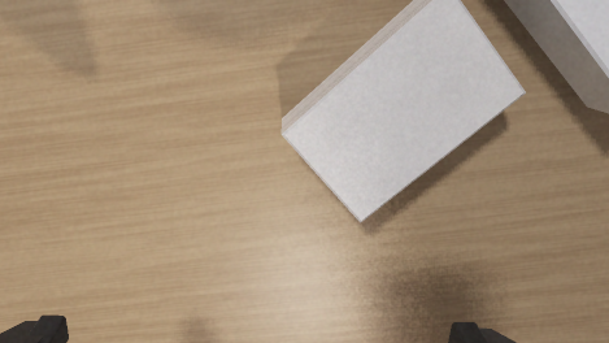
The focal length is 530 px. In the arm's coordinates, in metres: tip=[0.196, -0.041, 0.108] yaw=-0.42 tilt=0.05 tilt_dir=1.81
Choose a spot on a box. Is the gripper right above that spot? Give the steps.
Box: pixel (400, 104)
Spot straight below the gripper: (268, 214)
Offset right in the image ≈ 0.039 m
Offset up in the image ≈ 0.047 m
Image right, in the arm's axes = (cos(yaw), sin(yaw)) = (cos(-0.42), sin(-0.42)) = (0.913, -0.408)
Image up, in the arm's axes = (-sin(yaw), cos(yaw)) = (0.408, 0.913)
Move = offset right · image right + offset up · image up = 0.039 · (0.913, -0.408) + 0.047 · (0.408, 0.913) = (0.055, 0.027) m
Goal = tip + move = (0.196, -0.041) + (0.055, 0.027) = (0.251, -0.014) m
Distance to move = √(0.055² + 0.027²) = 0.061 m
Lined up (within 0.02 m)? 0.061 ≥ 0.02, so no
